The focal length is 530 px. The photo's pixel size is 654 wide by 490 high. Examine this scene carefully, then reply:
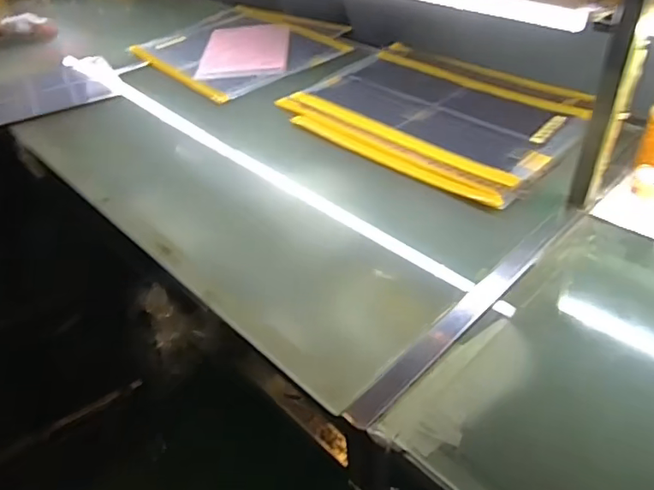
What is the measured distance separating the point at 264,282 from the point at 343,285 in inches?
4.61

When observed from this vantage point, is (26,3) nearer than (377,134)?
No

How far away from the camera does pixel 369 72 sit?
3.967 ft

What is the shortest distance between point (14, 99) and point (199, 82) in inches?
17.57

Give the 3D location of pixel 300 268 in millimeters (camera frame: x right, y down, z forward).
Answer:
(-41, 36, 799)

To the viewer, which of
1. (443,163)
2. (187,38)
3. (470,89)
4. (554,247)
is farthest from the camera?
(187,38)

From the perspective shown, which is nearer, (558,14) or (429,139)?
(558,14)

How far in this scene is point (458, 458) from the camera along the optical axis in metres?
0.527

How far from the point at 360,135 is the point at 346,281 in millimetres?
349

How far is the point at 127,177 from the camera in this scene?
3.431ft

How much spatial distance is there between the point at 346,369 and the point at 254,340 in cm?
12.0

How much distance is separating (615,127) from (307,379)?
1.723ft

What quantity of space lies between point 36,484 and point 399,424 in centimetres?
113.6

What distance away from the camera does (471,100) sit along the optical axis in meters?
1.082

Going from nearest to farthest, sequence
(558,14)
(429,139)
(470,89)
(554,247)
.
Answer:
1. (558,14)
2. (554,247)
3. (429,139)
4. (470,89)

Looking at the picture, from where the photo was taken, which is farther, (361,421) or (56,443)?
(56,443)

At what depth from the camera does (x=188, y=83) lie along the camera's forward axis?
1277 millimetres

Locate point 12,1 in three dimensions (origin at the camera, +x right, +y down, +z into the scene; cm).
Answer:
(-125.2, -96.9, 209.2)

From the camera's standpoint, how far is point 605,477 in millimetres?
503

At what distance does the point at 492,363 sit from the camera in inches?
23.56

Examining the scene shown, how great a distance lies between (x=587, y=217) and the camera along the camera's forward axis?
2.585 feet

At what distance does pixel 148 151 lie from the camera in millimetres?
1137

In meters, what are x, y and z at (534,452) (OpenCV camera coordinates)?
(0.207, 0.207, 0.526)
